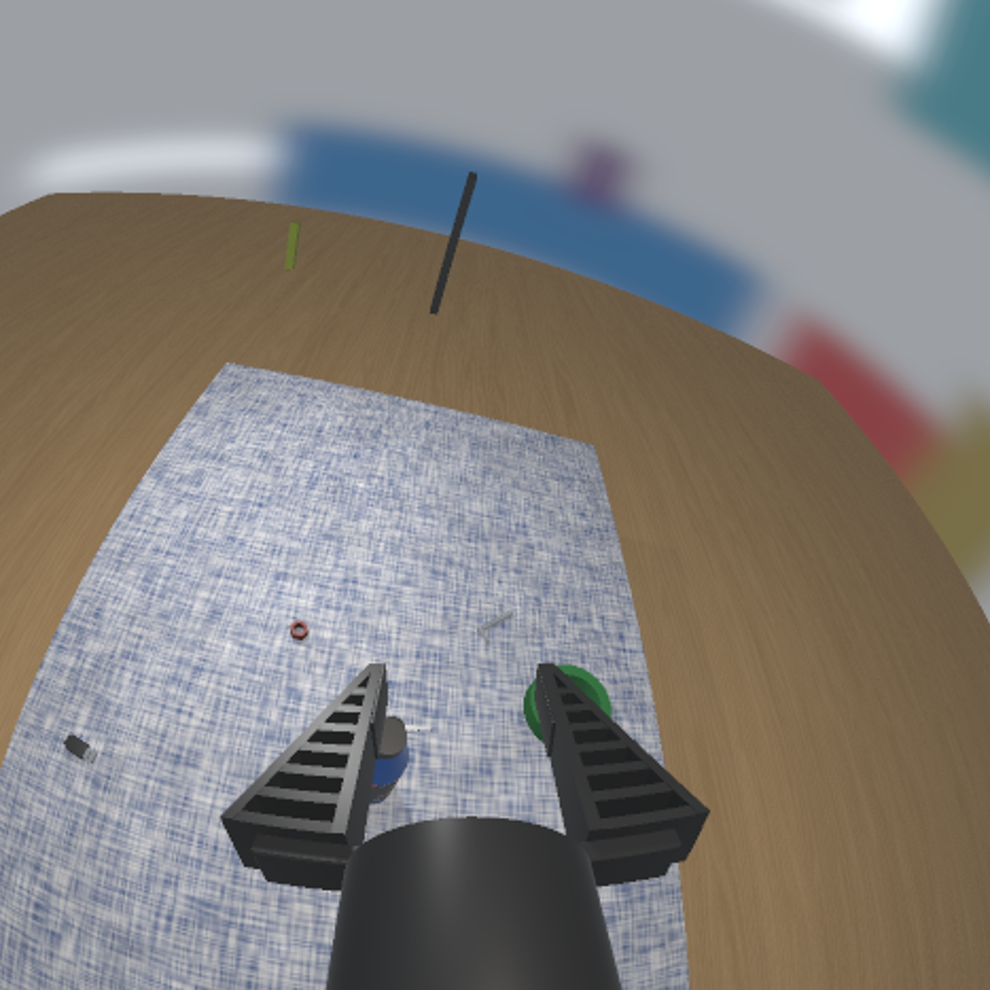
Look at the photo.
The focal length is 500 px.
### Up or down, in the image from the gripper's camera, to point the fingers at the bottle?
down

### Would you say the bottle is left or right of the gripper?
left

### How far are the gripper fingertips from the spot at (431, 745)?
approximately 375 mm

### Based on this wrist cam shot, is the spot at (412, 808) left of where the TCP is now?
yes

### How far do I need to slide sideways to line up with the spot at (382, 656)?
left by 88 mm

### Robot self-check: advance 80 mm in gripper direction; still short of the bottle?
yes

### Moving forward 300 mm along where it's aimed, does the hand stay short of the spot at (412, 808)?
no

